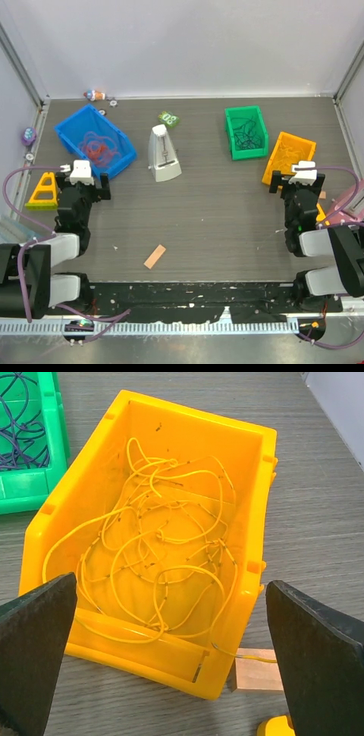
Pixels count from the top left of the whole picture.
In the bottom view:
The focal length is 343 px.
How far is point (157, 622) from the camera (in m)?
0.233
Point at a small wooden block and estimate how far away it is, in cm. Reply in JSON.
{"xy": [257, 669], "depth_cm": 21.3}
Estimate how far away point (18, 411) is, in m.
0.330
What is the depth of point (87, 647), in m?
0.188
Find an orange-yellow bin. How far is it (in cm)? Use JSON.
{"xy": [43, 546], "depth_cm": 17.8}
